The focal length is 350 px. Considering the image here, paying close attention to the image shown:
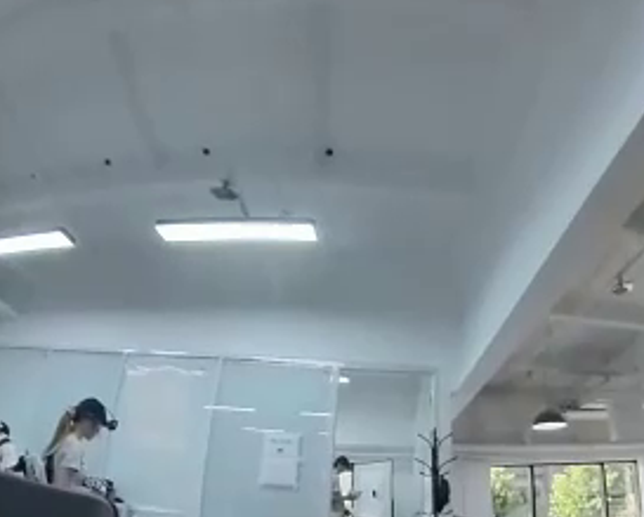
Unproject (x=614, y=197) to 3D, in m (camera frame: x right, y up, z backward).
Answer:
(0.963, 0.287, -0.996)

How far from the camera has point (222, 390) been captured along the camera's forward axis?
3312 mm

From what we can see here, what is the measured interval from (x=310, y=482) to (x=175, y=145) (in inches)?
121.63

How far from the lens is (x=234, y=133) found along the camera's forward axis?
3176mm

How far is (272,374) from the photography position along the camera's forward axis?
10.984ft

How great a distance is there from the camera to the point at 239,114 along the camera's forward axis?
3.047 m

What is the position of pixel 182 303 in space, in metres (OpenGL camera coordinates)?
(-1.469, -0.413, -3.957)

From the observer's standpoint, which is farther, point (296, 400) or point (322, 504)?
point (296, 400)

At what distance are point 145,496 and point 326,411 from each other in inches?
72.40

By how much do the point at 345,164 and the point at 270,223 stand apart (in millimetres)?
948

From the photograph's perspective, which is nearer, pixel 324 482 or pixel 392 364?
pixel 324 482

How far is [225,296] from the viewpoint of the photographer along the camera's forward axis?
3.924 m

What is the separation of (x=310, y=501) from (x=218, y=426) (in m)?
1.071

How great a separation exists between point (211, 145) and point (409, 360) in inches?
101.56

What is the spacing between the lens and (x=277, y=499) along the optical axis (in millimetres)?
2659

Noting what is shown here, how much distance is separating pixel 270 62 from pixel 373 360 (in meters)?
2.563

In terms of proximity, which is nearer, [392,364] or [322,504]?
[322,504]

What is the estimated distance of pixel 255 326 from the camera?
3.671m

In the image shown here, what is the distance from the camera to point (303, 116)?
2954mm

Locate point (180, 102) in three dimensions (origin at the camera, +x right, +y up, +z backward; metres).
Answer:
(-1.162, 1.253, -3.051)

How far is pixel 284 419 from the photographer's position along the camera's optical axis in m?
3.075
